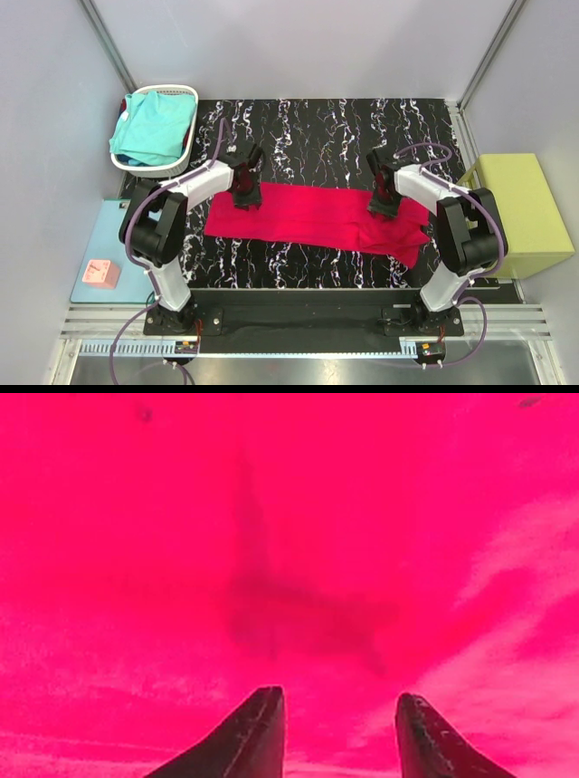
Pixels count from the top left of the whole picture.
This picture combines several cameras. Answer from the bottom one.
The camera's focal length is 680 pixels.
Prompt: What is the forward (approach-axis) distance from the jaw tips to the red cloth @ (364,459)? Give it in millimeters.
Response: 44

Prompt: sideways offset the red cloth @ (364,459) vs gripper
Give it in millimeters.
Response: right: 5

